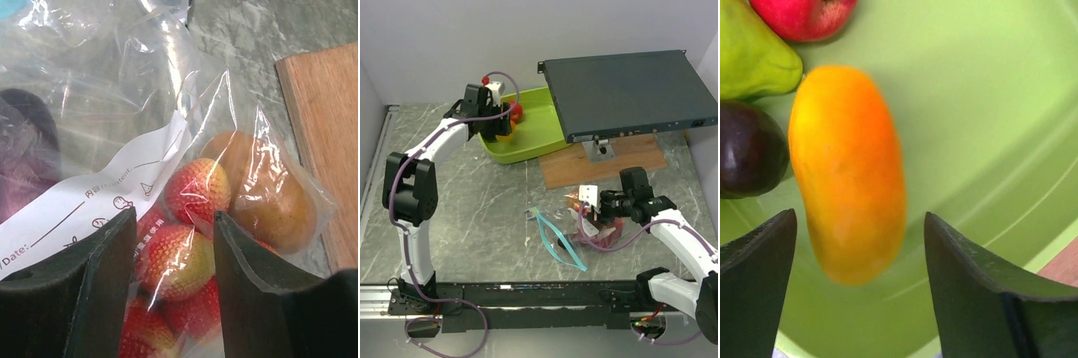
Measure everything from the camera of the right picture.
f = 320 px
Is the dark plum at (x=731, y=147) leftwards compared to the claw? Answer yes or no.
yes
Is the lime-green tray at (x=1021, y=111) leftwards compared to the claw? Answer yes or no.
no
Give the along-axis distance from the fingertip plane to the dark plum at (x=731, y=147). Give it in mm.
Approx. 45 millimeters.
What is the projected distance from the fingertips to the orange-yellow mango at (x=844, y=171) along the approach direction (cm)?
That'd be 2.0 centimeters.
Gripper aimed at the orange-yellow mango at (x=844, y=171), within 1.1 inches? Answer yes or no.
yes
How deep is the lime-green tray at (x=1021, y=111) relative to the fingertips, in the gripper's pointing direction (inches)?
The lime-green tray at (x=1021, y=111): 5.5 inches.
